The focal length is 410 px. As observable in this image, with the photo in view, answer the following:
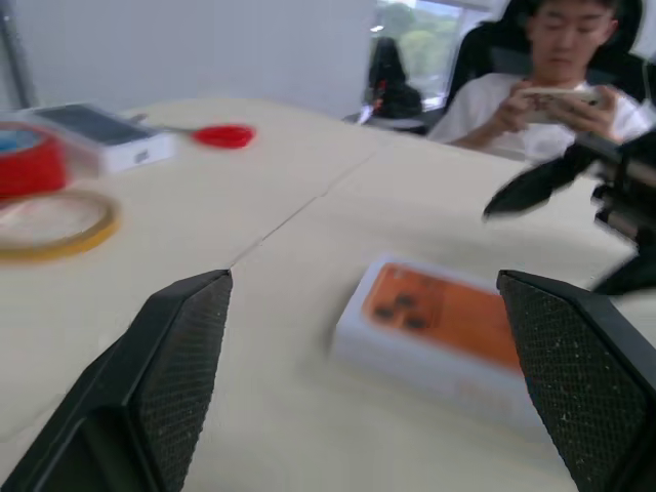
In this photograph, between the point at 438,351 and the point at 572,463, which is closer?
the point at 572,463

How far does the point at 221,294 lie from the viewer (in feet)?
0.311

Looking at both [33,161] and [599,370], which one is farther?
[33,161]

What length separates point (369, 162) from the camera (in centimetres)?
55.2

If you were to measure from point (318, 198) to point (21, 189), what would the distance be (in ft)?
0.895

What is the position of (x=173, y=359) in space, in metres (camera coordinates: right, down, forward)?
(-0.026, 0.018, 0.067)

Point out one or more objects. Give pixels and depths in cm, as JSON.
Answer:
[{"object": "seated person", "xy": [543, 71], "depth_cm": 88.1}]

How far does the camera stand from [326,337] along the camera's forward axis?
255 mm

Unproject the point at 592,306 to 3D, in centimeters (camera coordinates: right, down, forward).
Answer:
(4.8, 1.0, 7.3)

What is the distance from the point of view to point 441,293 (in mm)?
272

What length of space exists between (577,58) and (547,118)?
8.54 inches

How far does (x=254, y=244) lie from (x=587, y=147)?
9.85 inches

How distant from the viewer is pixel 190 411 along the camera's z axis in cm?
7.3

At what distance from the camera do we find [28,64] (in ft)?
2.279

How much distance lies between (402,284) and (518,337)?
184mm

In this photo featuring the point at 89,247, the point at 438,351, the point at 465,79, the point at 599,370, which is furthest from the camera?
the point at 465,79

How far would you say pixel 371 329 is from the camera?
0.768 ft

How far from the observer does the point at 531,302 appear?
0.087 metres
